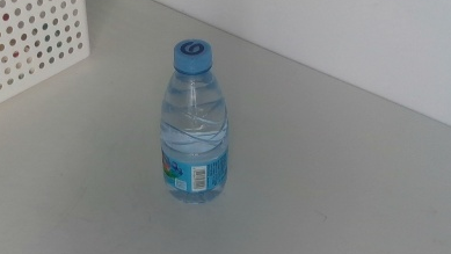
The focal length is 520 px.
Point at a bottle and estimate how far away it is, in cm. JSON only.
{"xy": [194, 104], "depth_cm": 43.6}
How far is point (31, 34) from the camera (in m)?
0.623
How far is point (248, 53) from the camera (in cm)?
71.8
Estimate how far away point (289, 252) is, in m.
0.489
